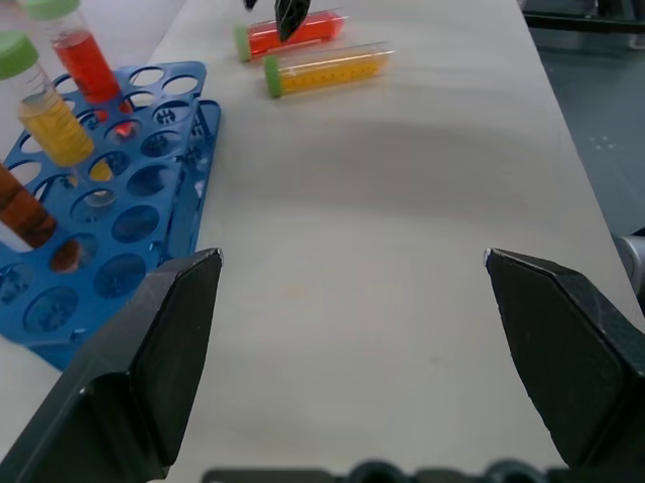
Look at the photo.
[request] Now find how far point (150, 165) is from point (34, 314). [centimetres] Round it. Return JSON.
[reply] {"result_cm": 11}
[request] Compare the depth of point (34, 314) and point (150, 165); which is closer to the camera? Return JSON.
[reply] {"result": "point (34, 314)"}
[request] Find the depth of point (368, 66). [centimetres] Round it. Return JSON.
[reply] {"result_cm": 36}
[request] Guess how far point (228, 172) is from the lens. [centimetres] Round it. Return JSON.
[reply] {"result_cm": 31}
[request] Work out how far point (412, 133) is from the camera's viewpoint. [centimetres] Round it. Return JSON.
[reply] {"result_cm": 31}
